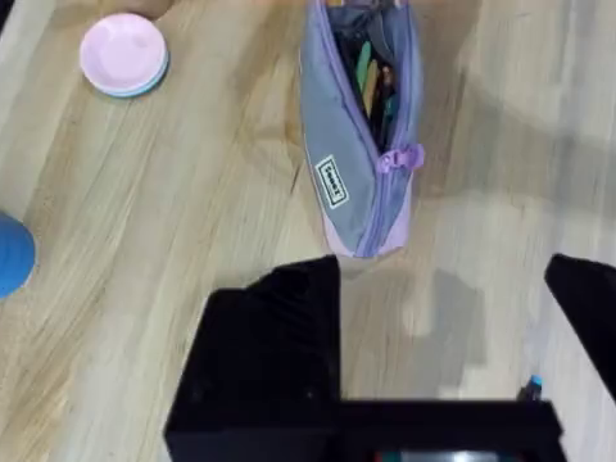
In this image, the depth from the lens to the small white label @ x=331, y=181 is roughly 36.3 cm.
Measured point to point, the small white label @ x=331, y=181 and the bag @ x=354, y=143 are 3.6 cm apart.
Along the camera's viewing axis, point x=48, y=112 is 46.0 cm out.
